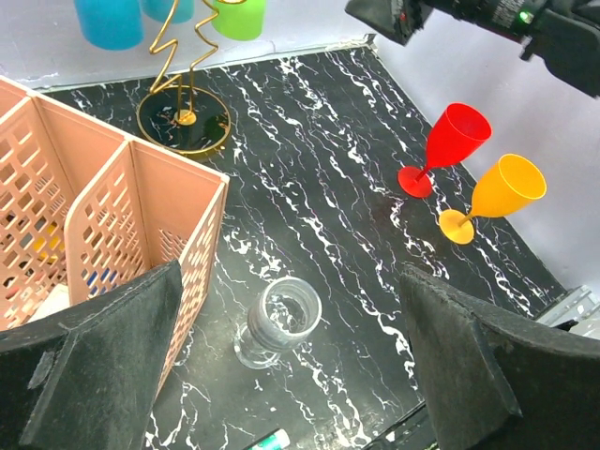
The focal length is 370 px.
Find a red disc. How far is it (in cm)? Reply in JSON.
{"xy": [419, 189], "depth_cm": 71.5}
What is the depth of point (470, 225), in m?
0.703
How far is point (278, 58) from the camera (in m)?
0.799
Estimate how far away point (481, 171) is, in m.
0.786
